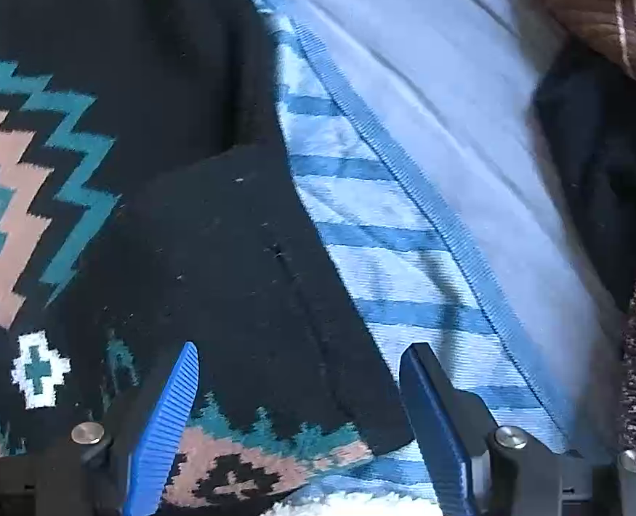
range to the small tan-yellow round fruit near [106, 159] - not found
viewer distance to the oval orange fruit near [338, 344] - not in view
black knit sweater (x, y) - [58, 160]
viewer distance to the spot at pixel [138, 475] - 7 centimeters
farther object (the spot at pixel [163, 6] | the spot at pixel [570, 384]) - the spot at pixel [163, 6]
